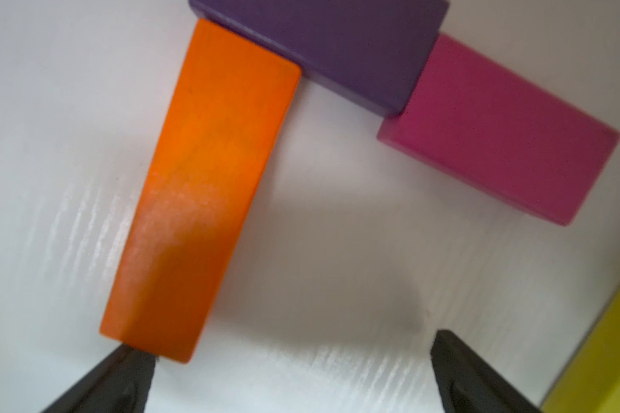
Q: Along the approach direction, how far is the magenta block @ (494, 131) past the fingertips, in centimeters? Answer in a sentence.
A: The along-axis distance from the fingertips to the magenta block @ (494, 131) works out to 1.5 cm.
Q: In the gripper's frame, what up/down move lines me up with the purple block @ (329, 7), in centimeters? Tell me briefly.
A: Shift 9.6 cm up.
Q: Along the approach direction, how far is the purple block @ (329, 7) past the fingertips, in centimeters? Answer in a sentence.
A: The along-axis distance from the fingertips to the purple block @ (329, 7) works out to 2.0 cm.
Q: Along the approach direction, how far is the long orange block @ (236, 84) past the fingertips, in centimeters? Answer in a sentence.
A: The along-axis distance from the fingertips to the long orange block @ (236, 84) works out to 1.4 cm.
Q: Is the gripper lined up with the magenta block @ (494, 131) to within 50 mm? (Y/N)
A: N.
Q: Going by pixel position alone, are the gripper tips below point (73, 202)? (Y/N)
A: Y.
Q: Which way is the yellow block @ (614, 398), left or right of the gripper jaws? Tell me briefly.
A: The yellow block @ (614, 398) lies to the gripper's right.
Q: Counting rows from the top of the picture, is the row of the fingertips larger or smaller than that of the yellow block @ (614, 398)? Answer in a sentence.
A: The row number is smaller for the fingertips.
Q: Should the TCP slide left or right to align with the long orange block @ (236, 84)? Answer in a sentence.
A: To center on the long orange block @ (236, 84), the arm must translate left.
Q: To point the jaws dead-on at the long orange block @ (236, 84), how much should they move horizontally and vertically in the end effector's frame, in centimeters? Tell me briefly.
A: Go 1.4 cm left and 8.0 cm up.
